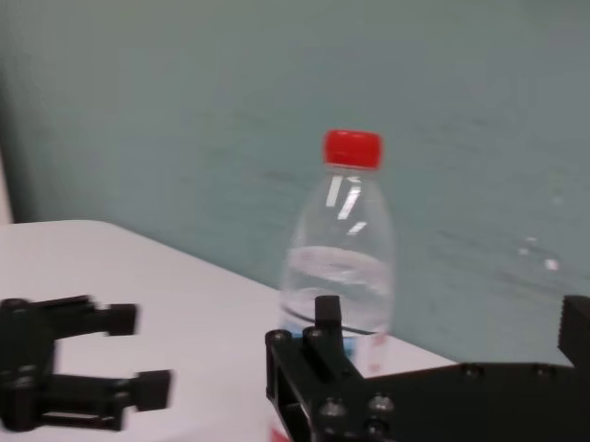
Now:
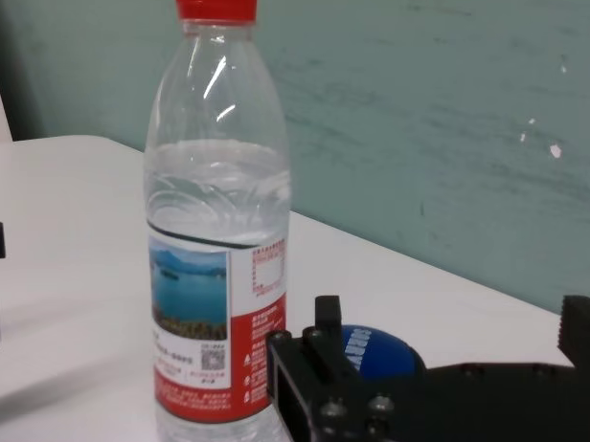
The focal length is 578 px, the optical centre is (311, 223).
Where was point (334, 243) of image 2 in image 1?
hidden
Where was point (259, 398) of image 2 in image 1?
out of view
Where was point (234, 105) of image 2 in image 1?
[360, 226]
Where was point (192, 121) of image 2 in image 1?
[332, 237]
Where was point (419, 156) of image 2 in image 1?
[430, 260]
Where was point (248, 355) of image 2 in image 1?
hidden
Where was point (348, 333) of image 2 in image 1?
hidden
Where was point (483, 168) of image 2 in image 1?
[488, 274]
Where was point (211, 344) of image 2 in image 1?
hidden
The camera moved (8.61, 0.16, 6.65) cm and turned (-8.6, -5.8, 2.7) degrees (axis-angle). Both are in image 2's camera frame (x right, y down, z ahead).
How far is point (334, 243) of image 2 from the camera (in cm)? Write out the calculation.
Match in image 1: hidden, so can't triangulate
Estimated depth ≈ 56.0 cm
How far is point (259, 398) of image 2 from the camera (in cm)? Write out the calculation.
Match in image 1: out of view, so can't triangulate
Estimated depth ≈ 26.6 cm
